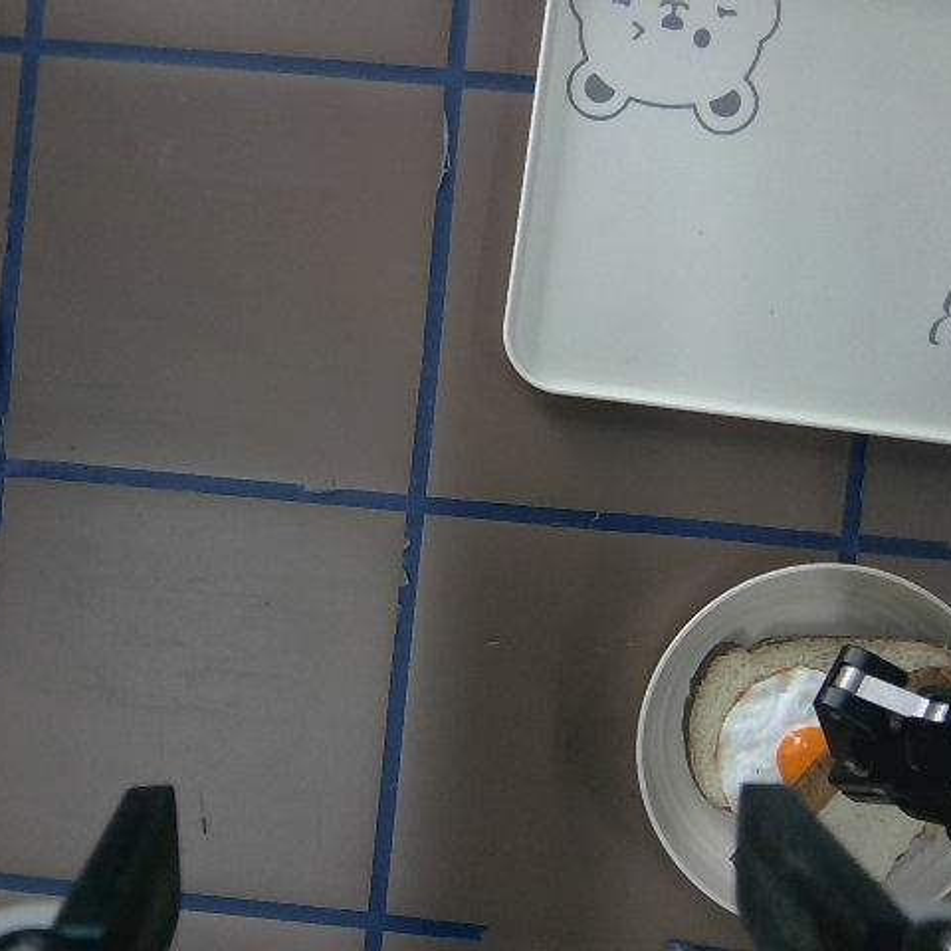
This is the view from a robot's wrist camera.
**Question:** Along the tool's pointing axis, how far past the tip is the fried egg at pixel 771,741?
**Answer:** roughly 0.316 metres

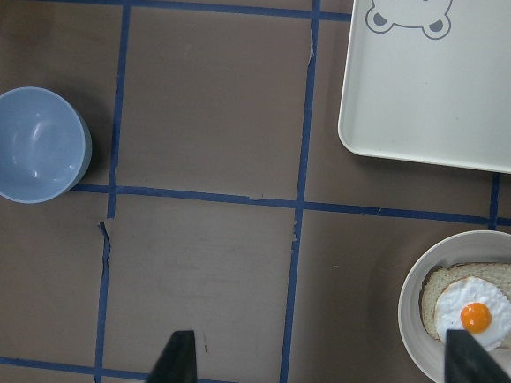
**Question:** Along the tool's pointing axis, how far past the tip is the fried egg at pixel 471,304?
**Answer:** roughly 0.314 metres

